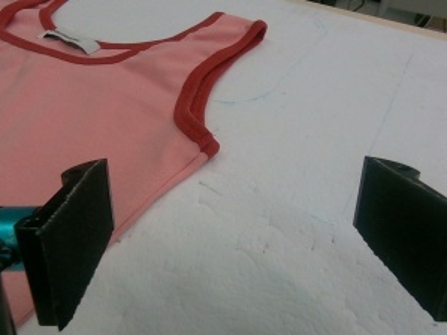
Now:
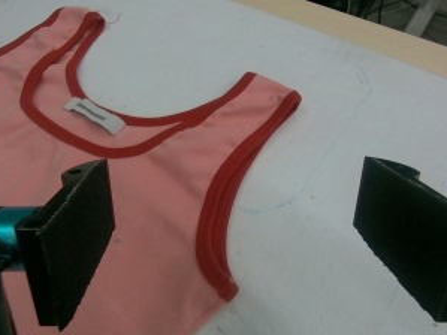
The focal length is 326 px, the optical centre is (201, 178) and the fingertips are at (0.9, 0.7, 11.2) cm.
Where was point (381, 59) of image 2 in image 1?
[333, 14]
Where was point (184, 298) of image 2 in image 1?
[164, 155]
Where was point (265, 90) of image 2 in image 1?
[233, 23]
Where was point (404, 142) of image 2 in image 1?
[360, 61]
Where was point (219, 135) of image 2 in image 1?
[192, 49]
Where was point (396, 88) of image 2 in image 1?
[349, 31]
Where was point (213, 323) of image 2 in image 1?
[194, 179]
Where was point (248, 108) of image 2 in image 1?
[219, 33]
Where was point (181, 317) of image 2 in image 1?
[161, 167]
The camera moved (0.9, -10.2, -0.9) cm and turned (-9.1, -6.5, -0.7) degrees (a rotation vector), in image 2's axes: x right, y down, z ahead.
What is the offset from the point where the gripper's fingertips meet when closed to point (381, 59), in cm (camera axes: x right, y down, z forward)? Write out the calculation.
In image 1: (333, 14)
Lens distortion: small
Without the rotation = (333, 14) rotated by (9.1, 6.5, 0.7) degrees = (398, -68)
Shift in y = -68 - 59 = -127 px
Pixels from centre = -68 - 178 = -246 px
Depth = (focal length · move down - pixels from centre · move ahead) / shift = (326 · (-10.2) - (-246) · (-0.9)) / (-127) = (-3325.2 - 221.4) / (-127) = -3546.6 / (-127) = 27.9 cm
Right of the camera ≈ 15.6 cm
Down from the camera ≈ -10.4 cm
Offset = (right, down, depth) - fingertips = (15.6, -10.4, 27.9) - (0.9, 0.7, 11.2) = (14.7, -11.1, 16.7) cm
Is that point where the fingertips would close? no
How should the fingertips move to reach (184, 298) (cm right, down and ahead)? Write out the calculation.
In image 1: (164, 155)
Lens distortion: small
Without the rotation = (164, 155) rotated by (9.1, 6.5, 0.7) degrees = (201, 102)
Shift in y = 102 - 298 = -196 px
Pixels from centre = 102 - 178 = -76 px
Depth = (focal length · move down - pixels from centre · move ahead) / shift = (326 · (-10.2) - (-76) · (-0.9)) / (-196) = (-3325.2 - 68.4) / (-196) = -3393.6 / (-196) = 17.3 cm
Right of the camera = (x - centre x) · depth / focal length = (184 - 201) · 17.3 / 326 = -0.9 cm
Down from the camera = (y - centre y) · depth / focal length = (298 - 178) · 17.3 / 326 = 6.4 cm
Offset = (right, down, depth) - fingertips = (-0.9, 6.4, 17.3) - (0.9, 0.7, 11.2) = (-1.8, 5.7, 6.1) cm
Is that point where the fingertips would close? no
